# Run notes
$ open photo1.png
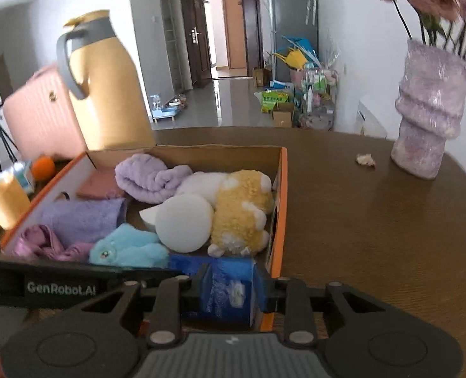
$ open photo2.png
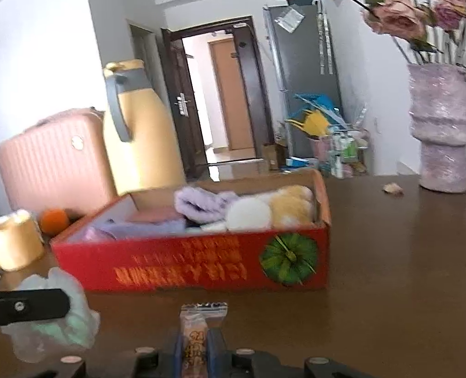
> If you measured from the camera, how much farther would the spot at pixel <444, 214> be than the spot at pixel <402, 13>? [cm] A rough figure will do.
Around 7 cm
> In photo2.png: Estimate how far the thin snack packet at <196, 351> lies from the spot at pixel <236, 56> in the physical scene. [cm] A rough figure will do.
Around 494 cm
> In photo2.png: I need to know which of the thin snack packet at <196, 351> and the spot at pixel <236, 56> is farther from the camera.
The spot at pixel <236, 56>
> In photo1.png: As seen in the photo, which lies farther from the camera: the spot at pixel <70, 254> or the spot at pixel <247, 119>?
The spot at pixel <247, 119>
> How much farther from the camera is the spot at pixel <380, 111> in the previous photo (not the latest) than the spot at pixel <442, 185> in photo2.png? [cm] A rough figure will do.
35 cm
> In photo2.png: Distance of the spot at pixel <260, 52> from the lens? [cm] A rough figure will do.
Around 452 cm
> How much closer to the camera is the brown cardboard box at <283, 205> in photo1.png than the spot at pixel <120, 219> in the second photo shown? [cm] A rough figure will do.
34 cm
